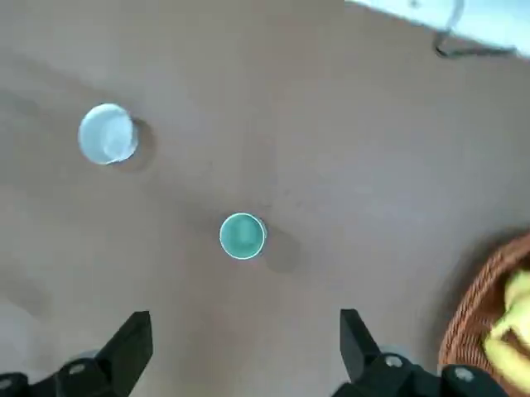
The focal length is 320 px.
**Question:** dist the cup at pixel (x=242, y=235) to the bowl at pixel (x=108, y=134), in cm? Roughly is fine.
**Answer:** 36 centimeters

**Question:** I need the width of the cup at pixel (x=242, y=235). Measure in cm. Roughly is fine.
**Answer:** 8 centimeters

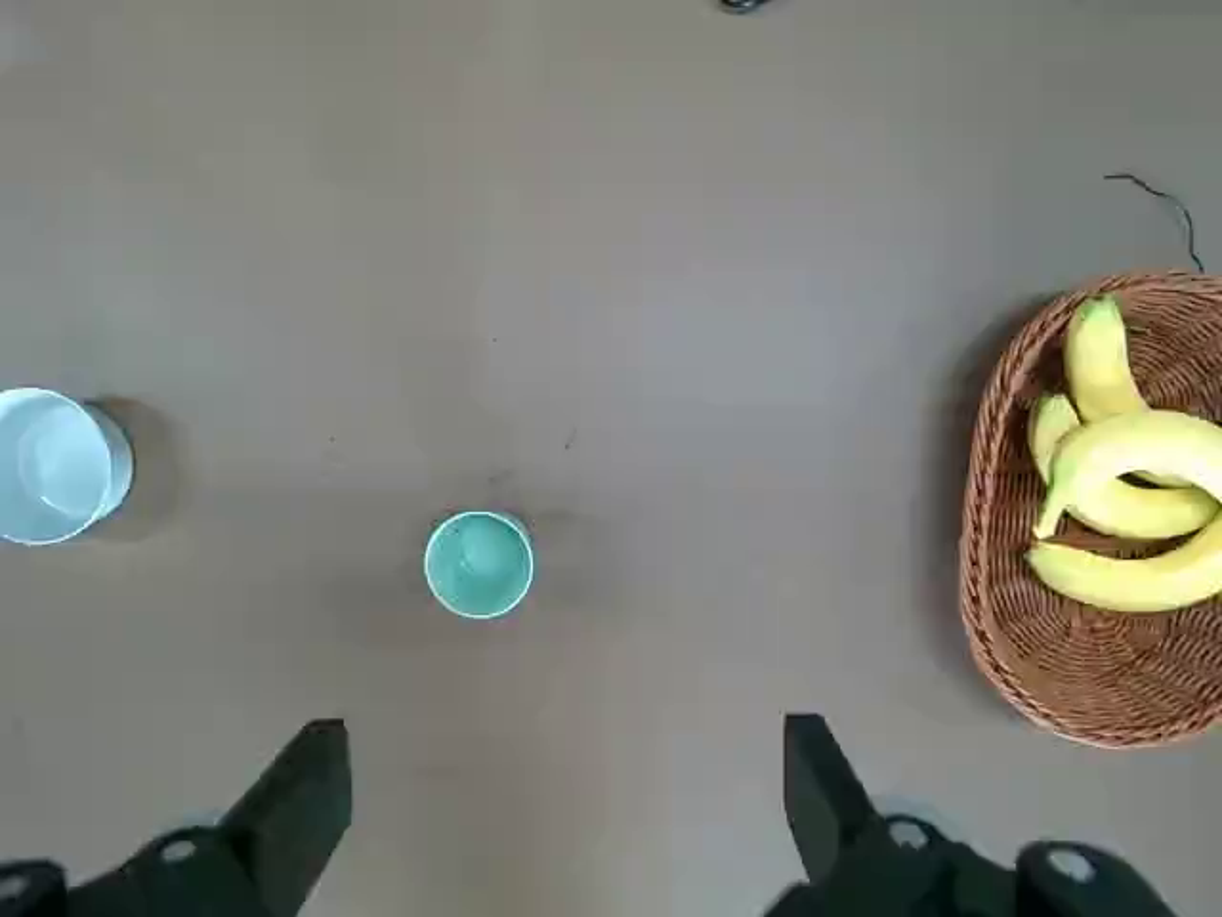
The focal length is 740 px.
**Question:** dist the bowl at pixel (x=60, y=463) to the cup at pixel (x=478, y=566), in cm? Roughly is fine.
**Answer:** 35 centimeters

